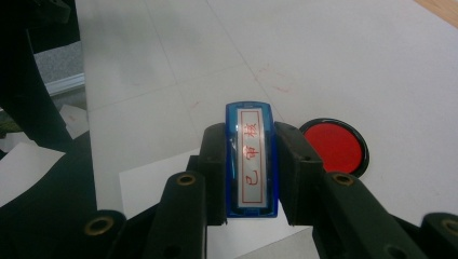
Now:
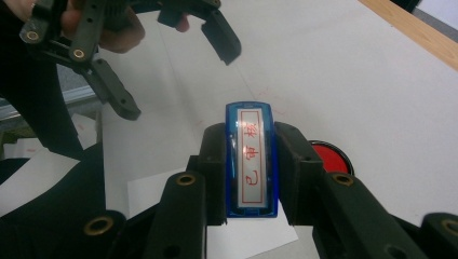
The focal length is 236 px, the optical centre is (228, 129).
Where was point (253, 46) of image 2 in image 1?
[250, 20]
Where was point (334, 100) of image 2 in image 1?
[341, 75]
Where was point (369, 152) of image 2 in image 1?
[383, 129]
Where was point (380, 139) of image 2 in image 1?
[394, 115]
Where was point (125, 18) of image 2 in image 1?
out of view
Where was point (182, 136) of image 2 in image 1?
[176, 120]
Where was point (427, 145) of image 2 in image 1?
[445, 118]
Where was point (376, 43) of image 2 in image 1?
[383, 12]
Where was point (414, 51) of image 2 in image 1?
[425, 18]
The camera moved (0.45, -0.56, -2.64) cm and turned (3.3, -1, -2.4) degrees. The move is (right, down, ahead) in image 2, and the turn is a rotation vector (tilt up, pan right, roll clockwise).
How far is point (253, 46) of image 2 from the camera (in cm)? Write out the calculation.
Same point in image 1: (250, 20)
Lens distortion: small
Without the rotation = (250, 20) rotated by (-3.3, 1, 2.4) degrees = (258, 37)
Shift in y = 37 - 46 = -9 px, too small to triangulate
Estimated depth ≈ 38.6 cm
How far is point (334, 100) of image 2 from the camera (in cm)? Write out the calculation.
Same point in image 1: (341, 75)
Lens distortion: small
Without the rotation = (341, 75) rotated by (-3.3, 1, 2.4) degrees = (347, 94)
Shift in x = 347 - 334 = 13 px
Pixels from centre = 347 - 228 = 119 px
Depth = (focal length · move right - pixels from centre · move ahead) / shift = (236 · 0.45 - 119 · (-2.64)) / 13 = (106.2 - (-314.16)) / 13 = 420.36 / 13 = 32.3 cm
